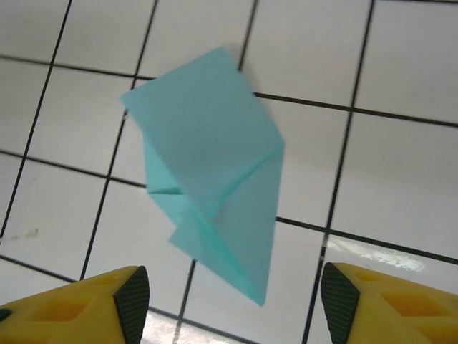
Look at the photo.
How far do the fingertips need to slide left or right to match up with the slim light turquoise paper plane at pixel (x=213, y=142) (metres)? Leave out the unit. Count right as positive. -0.014
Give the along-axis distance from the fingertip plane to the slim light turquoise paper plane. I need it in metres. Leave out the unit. 0.140
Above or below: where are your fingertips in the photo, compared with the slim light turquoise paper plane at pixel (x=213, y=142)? below
